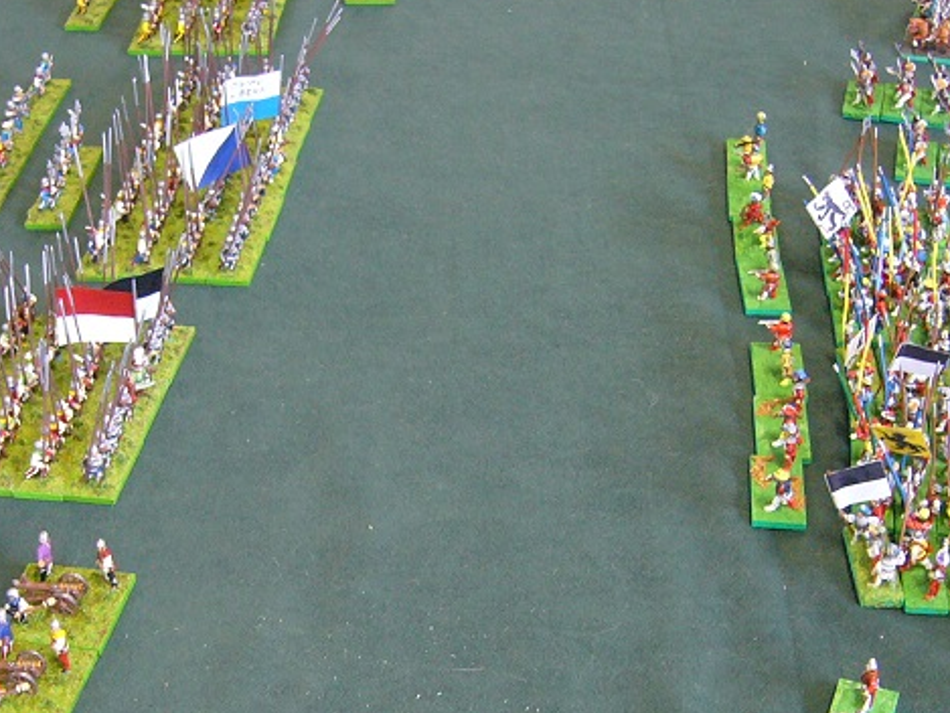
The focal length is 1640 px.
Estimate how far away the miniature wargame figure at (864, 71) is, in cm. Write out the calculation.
Edges: (859, 43), (871, 105)
Actual span ≈ 3.4 cm
Apparent span = √((871 − 859)² + (105 − 43)²) = 63 px
Distance = focal length × actual span / apparent span = 1640 × 3.4 / 63 = 88.5 cm
